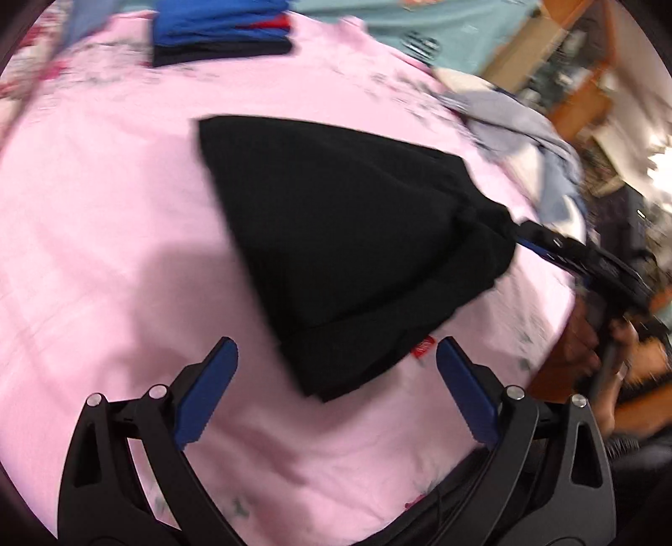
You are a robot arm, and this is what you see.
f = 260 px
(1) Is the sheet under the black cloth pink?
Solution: Yes, it's pink.
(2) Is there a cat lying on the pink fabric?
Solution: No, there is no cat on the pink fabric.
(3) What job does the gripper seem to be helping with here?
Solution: Folding laundry
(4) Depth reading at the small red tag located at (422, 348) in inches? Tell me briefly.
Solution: Around 6.8 inches.
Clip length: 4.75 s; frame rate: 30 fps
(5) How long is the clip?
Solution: 4.75 s
